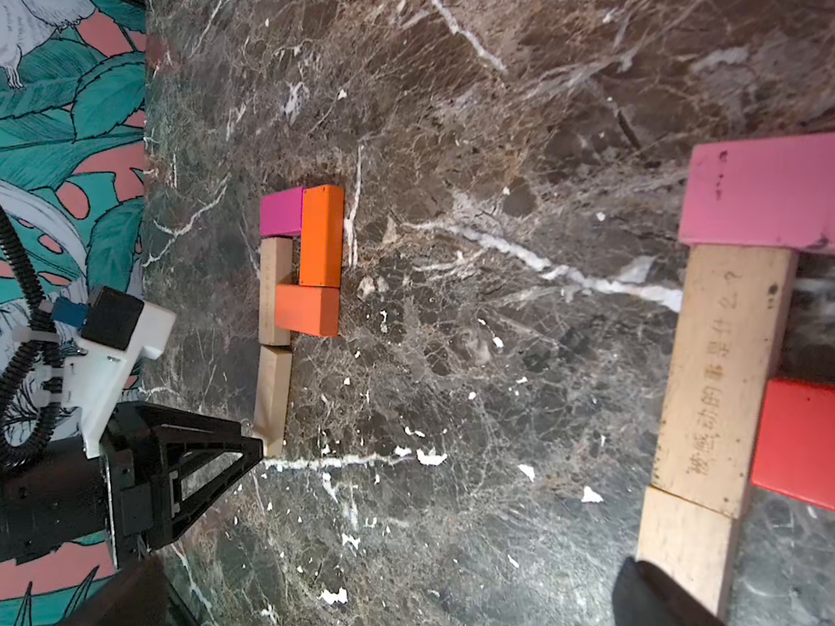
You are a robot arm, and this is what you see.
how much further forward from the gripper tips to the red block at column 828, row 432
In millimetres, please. Approximately 37 mm.
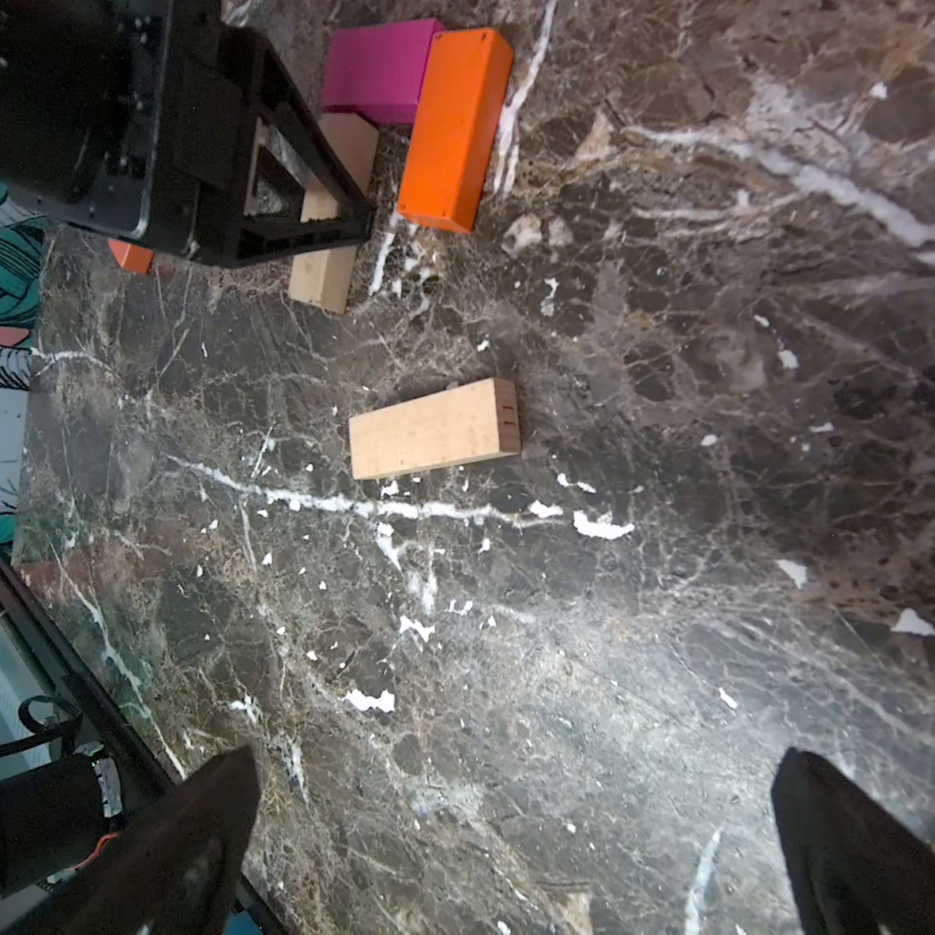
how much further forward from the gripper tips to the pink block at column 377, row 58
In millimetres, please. Approximately 198 mm.
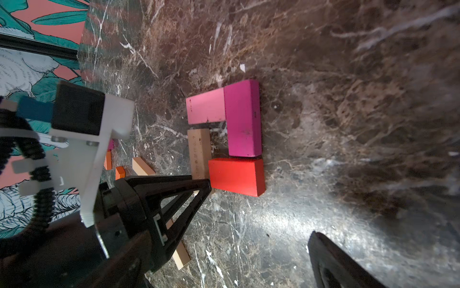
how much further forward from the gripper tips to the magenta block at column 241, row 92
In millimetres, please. Approximately 79 mm.
